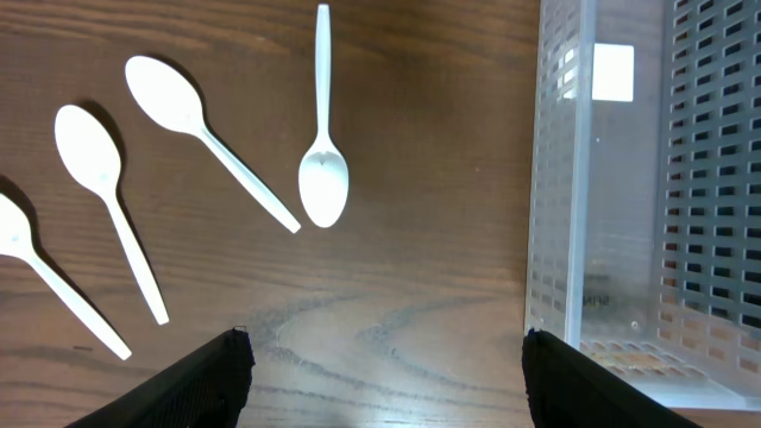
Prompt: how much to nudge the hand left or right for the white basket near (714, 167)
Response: right by 22.5 centimeters

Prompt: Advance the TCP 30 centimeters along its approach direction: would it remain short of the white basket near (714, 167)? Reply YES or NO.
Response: NO

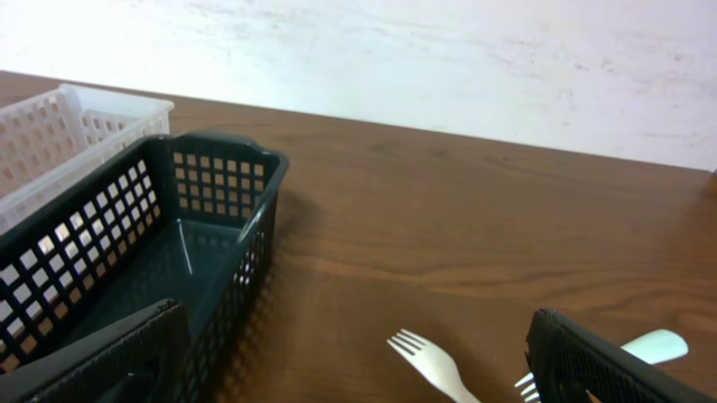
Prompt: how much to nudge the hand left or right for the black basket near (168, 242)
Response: left by 16.8 centimeters

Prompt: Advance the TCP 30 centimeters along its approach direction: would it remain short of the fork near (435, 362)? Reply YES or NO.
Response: NO

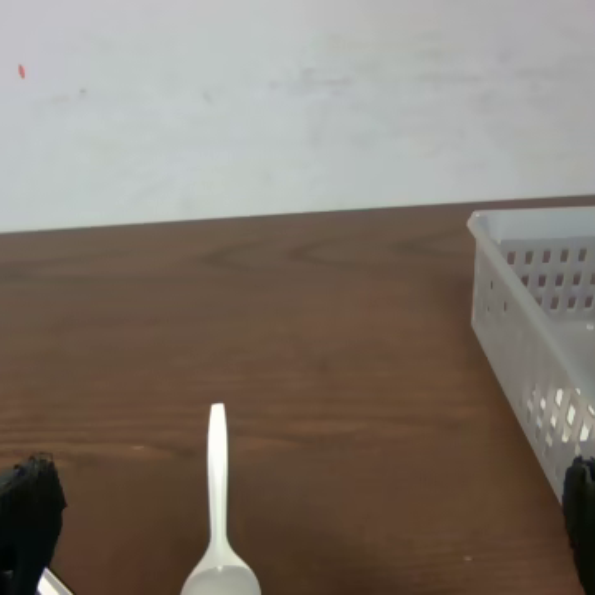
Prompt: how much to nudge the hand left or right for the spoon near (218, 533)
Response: left by 4.4 centimeters

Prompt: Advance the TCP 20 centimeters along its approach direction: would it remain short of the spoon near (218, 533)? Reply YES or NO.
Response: NO

